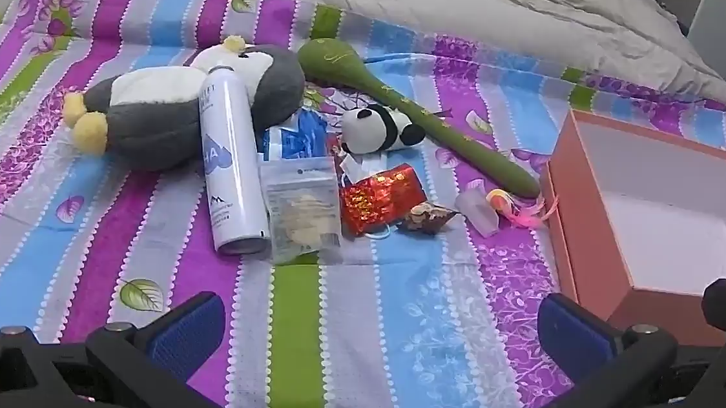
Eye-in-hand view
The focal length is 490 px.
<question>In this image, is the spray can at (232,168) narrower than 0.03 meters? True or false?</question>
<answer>False.</answer>
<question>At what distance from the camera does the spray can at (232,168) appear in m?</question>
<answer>0.479</answer>
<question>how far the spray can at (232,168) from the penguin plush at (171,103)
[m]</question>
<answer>0.115</answer>
